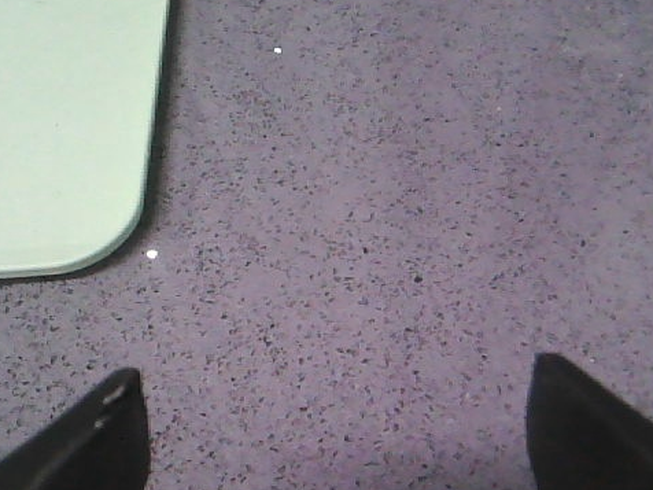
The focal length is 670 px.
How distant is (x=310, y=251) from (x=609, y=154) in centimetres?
15.1

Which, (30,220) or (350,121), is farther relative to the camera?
(350,121)

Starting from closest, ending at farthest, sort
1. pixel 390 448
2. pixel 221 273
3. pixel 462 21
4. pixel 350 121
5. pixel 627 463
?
1. pixel 627 463
2. pixel 390 448
3. pixel 221 273
4. pixel 350 121
5. pixel 462 21

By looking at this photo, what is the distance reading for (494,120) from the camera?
0.338 meters

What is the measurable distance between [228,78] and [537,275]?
0.193 m

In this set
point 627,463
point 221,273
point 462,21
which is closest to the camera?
point 627,463

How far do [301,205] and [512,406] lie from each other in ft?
0.420

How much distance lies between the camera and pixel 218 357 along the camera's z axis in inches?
10.72

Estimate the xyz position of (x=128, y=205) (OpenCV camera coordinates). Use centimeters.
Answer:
(-9.0, -1.8, 30.7)

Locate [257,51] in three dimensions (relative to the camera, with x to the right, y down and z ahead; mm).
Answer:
(-39, -109, 377)

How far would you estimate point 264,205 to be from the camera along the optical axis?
31.5 centimetres

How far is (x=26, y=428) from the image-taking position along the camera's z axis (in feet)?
0.854

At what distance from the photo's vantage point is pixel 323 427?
25.4 cm

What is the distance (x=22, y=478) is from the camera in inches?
3.17

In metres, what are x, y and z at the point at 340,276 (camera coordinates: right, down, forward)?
(0.006, 0.014, 0.291)

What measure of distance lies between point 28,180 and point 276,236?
127 millimetres

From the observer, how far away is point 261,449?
25.1 centimetres

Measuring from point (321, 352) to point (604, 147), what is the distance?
170 mm

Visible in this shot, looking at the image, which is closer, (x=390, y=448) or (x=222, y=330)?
(x=390, y=448)

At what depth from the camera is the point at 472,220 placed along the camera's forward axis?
30.3 centimetres

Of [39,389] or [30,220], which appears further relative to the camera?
[30,220]

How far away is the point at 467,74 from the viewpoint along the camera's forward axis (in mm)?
357

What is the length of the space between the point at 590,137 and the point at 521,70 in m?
0.056
